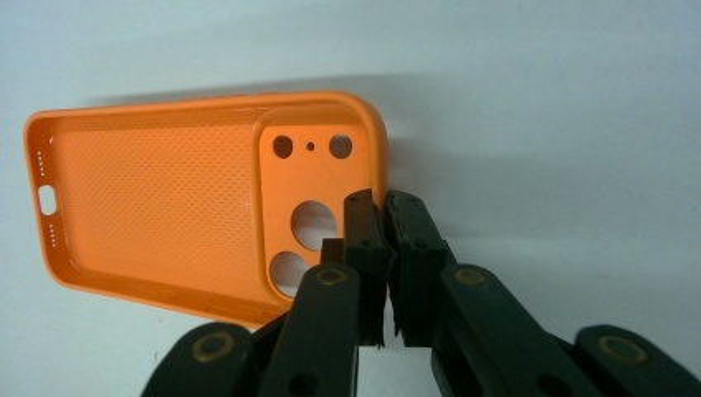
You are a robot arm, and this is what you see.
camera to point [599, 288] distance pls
0.108 meters.

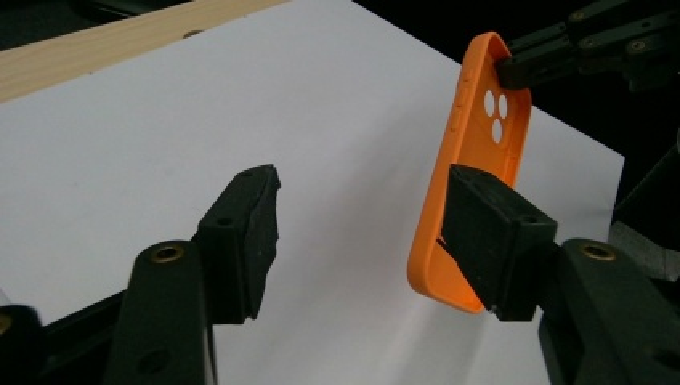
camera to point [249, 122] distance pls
0.341 meters.

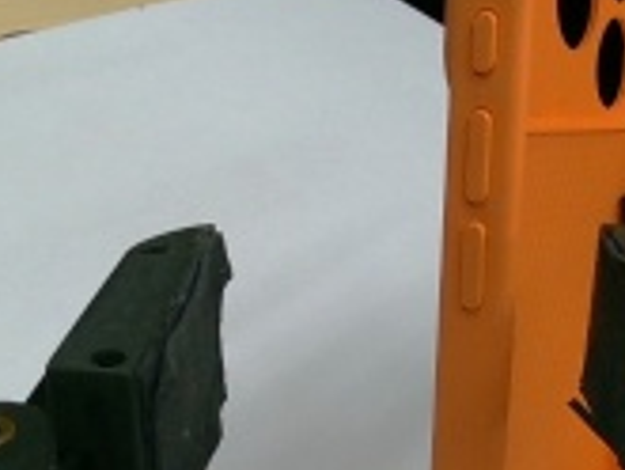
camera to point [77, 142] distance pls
0.379 meters.

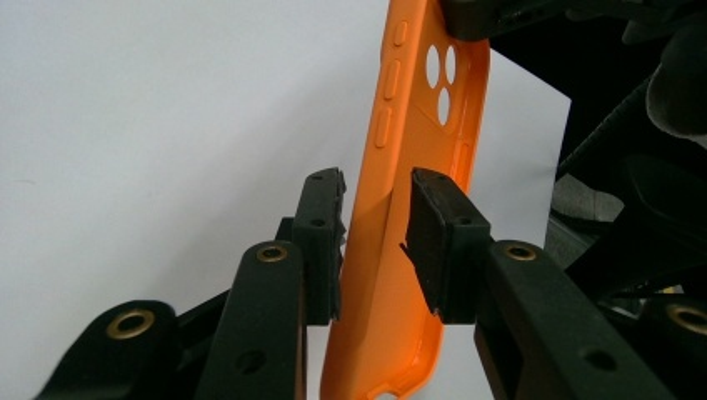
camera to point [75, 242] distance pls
0.189 meters.

